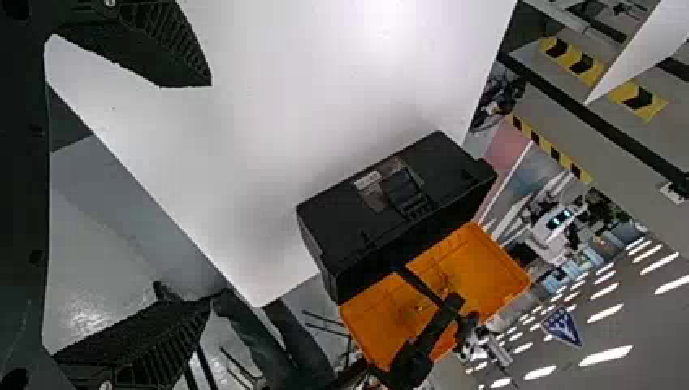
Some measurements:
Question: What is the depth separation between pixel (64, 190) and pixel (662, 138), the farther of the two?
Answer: Approximately 81 cm.

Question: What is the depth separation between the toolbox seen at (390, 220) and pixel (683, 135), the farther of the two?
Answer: Approximately 134 cm.

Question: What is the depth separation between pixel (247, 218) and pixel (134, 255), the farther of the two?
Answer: Approximately 103 cm.

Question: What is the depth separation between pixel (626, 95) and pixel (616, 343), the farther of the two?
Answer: Approximately 391 cm.

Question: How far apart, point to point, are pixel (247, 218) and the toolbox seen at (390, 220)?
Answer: Approximately 23 cm.

